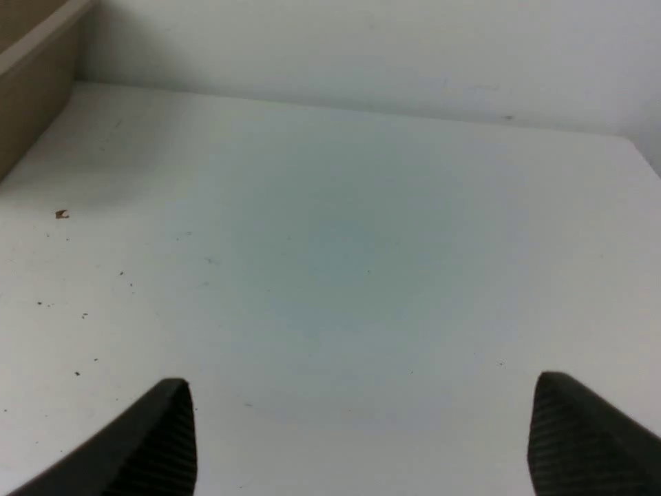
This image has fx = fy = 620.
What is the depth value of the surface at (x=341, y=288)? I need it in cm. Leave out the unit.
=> 37.5
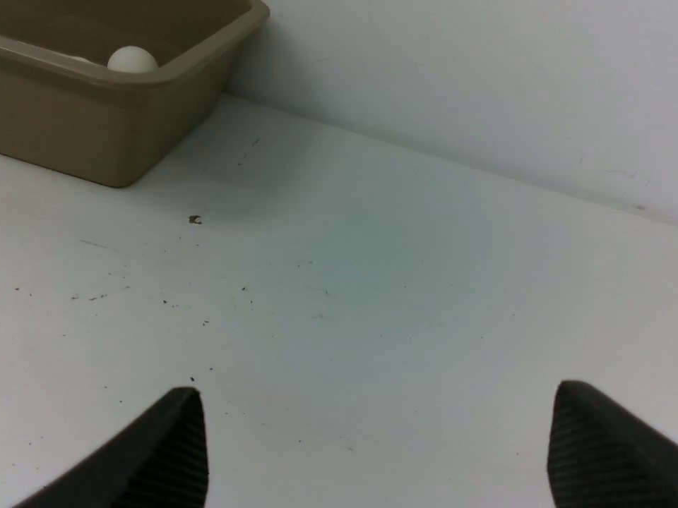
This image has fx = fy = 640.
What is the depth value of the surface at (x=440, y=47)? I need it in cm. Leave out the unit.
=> 53.9
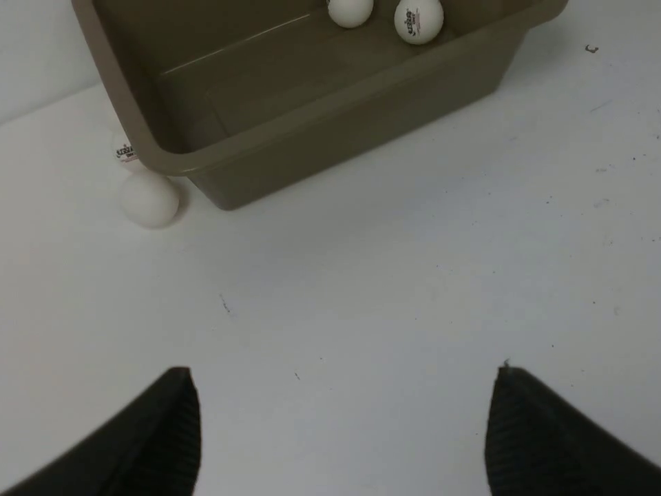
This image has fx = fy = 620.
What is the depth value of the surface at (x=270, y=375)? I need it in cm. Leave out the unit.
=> 39.2
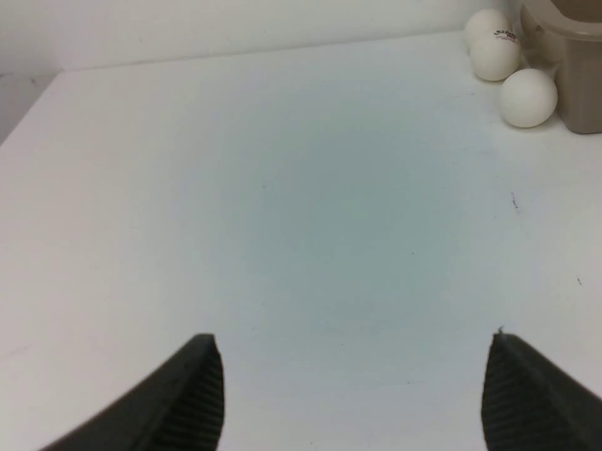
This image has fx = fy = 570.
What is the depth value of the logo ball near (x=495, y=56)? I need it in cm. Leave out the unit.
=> 45.3
